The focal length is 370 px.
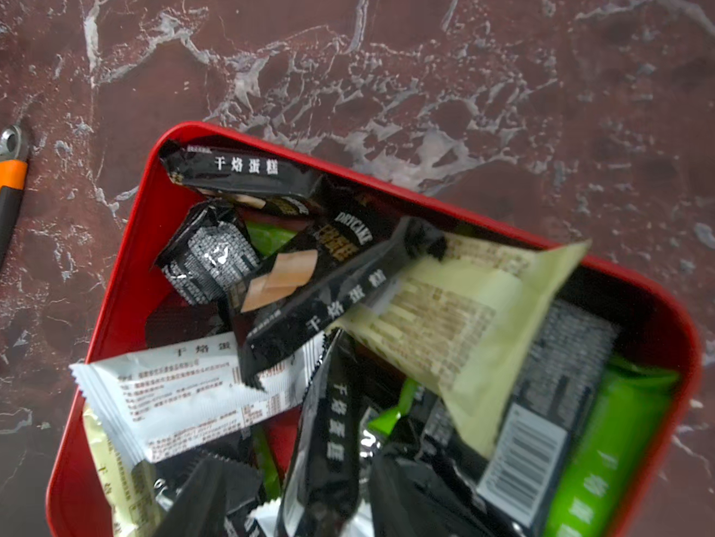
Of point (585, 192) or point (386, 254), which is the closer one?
point (386, 254)

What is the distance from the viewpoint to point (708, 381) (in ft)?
0.52

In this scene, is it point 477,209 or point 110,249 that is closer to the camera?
point 477,209

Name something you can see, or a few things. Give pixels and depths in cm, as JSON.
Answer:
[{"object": "cookies", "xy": [319, 308], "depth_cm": 11.6}, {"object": "black packet", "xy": [325, 428], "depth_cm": 12.6}]

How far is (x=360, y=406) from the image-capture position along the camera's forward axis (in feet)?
0.46

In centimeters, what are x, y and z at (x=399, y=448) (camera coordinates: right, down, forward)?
(1.2, 5.3, 12.0)

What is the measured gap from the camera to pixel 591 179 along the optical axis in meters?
0.17

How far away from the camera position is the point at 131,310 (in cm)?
15.8

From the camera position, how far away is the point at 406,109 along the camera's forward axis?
0.582ft

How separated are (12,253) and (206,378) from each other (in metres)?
0.21

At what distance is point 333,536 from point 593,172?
0.16 metres

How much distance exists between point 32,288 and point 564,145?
1.033ft

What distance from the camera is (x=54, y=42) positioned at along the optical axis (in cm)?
21.7

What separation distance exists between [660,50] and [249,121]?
0.573 ft

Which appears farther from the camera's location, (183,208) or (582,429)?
(183,208)

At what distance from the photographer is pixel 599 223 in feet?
0.54

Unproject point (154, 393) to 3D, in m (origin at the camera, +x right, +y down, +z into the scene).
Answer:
(-0.074, 0.042, 0.123)

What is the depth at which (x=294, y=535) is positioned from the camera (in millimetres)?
110
